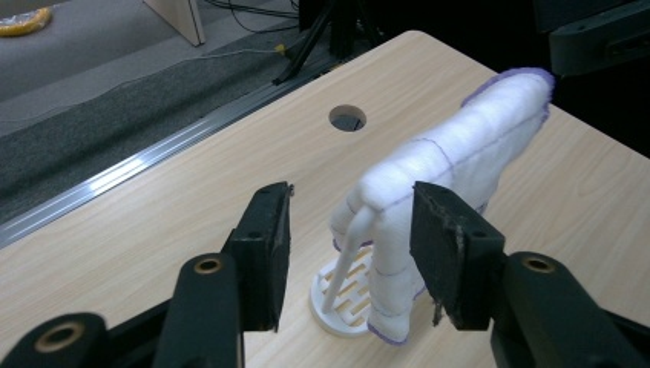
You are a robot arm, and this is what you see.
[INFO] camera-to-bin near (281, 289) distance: Not in the image.
[INFO] distance between the towel near (451, 154) and the spot at pixel (126, 152): 125.8 centimeters.
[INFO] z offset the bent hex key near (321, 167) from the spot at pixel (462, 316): Not in frame.
